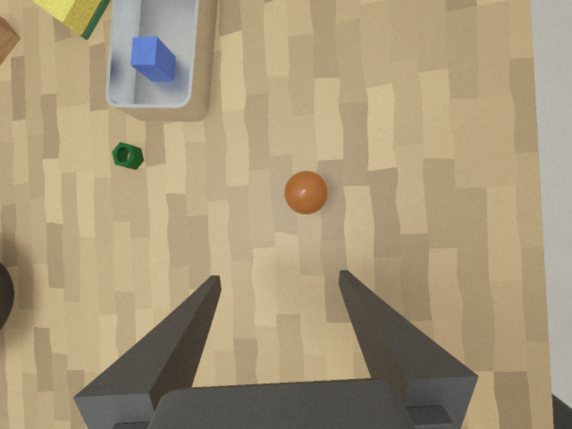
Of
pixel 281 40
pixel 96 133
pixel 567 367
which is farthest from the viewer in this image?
pixel 567 367

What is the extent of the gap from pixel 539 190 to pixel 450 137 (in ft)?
0.278

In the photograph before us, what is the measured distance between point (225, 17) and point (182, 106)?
0.116 m

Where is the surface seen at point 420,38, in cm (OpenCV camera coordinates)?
(12.4, -16.2, 20.0)

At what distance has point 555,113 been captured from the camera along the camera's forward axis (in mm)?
889

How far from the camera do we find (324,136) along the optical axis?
214mm

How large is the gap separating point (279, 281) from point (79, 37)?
37.6 centimetres

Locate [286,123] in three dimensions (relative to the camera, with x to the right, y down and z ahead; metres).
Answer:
(0.000, -0.092, 0.220)

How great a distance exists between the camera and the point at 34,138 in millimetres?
273

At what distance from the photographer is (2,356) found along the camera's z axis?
28.2 cm

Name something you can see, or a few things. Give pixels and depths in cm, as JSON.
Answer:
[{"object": "ball", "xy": [306, 192], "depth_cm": 17.7}, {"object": "nut", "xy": [123, 154], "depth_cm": 24.6}, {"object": "tray", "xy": [178, 38], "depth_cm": 23.7}, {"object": "block", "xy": [153, 59], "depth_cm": 21.1}]

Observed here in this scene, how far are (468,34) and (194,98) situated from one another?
25.7 cm

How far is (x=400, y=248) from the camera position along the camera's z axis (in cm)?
20.3

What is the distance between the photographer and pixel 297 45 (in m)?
0.218

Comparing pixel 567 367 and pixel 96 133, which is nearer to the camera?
pixel 96 133

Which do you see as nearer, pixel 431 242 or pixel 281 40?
pixel 431 242

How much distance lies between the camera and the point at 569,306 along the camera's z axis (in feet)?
2.890

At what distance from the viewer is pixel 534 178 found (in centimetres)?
18.5
